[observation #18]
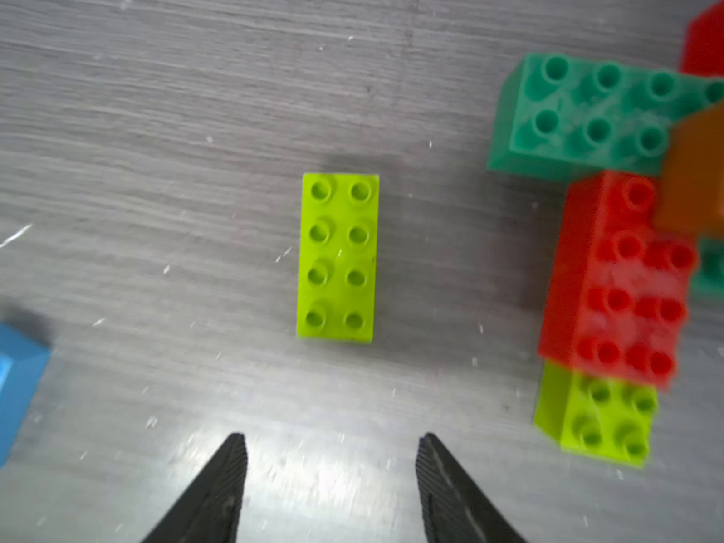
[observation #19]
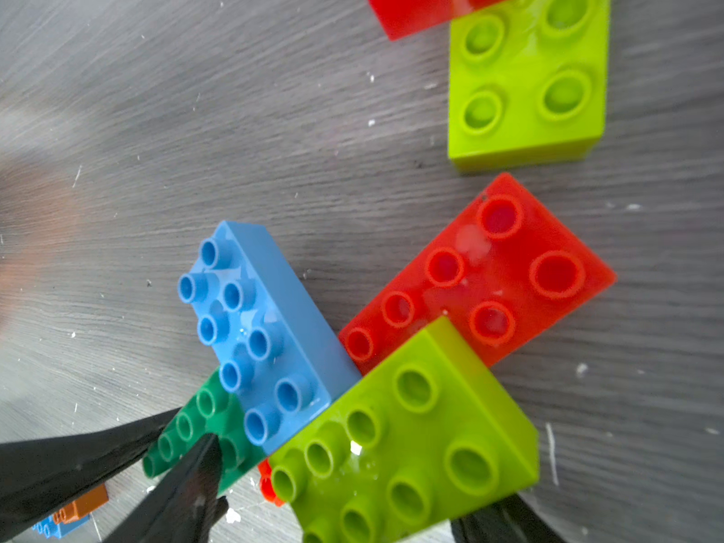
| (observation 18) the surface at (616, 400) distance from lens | 13cm. |
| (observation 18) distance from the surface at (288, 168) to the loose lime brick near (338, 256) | 5cm. |
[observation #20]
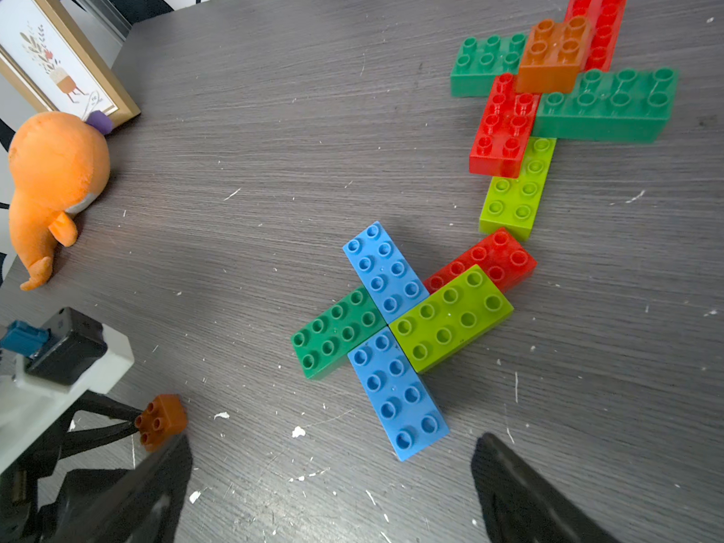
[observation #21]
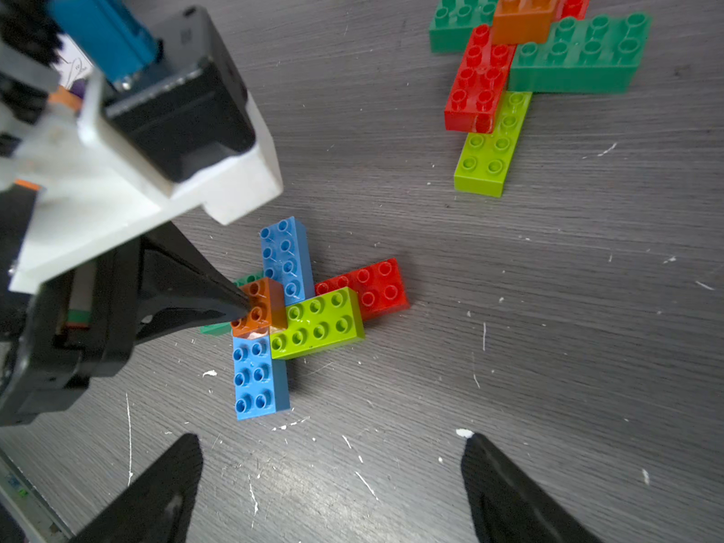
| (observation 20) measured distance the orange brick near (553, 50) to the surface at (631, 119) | 6cm. |
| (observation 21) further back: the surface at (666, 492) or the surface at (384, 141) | The surface at (384, 141). |
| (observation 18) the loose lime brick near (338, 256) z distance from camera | 13cm. |
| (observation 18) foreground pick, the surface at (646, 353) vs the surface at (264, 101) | The surface at (646, 353). |
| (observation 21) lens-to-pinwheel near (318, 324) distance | 19cm. |
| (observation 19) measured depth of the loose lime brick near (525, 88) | 8cm. |
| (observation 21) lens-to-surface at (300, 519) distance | 21cm. |
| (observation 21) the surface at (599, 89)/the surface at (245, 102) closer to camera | The surface at (245, 102). |
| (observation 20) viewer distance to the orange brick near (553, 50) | 20cm. |
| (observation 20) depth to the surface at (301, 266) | 27cm. |
